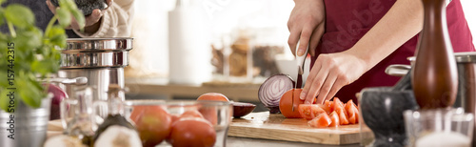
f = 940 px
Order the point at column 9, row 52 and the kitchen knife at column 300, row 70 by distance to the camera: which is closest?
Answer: The point at column 9, row 52
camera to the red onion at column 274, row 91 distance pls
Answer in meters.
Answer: About 2.36 meters
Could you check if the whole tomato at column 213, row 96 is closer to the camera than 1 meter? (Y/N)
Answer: N
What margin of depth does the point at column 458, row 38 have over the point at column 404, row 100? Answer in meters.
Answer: About 0.88 meters
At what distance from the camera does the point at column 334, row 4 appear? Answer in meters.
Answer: About 2.47 meters
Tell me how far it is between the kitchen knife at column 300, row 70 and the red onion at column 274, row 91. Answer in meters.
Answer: About 0.16 meters
